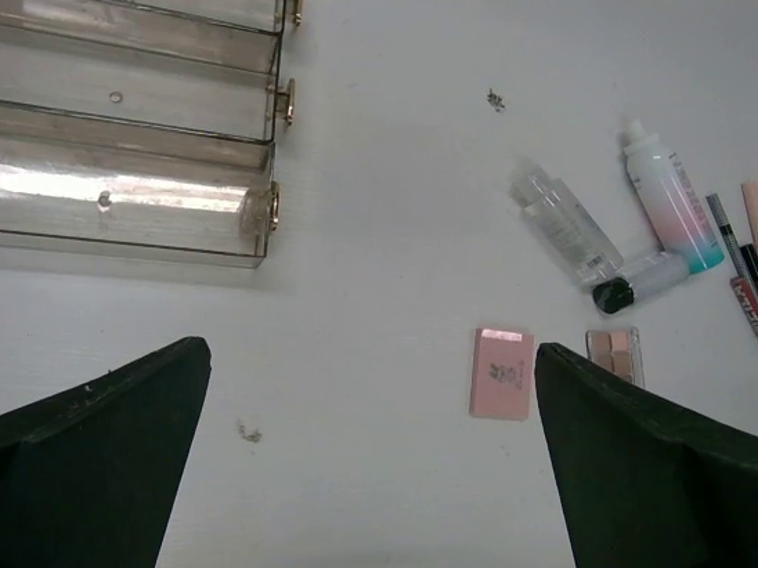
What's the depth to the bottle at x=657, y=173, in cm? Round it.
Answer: ~49 centimetres.
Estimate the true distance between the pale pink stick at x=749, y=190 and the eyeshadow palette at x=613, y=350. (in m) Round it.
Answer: ~0.25 metres.
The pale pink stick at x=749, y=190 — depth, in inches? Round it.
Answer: ~23 inches.
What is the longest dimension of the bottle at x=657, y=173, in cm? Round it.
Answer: ~15 centimetres.
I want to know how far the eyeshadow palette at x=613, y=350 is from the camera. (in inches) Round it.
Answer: ~20 inches.
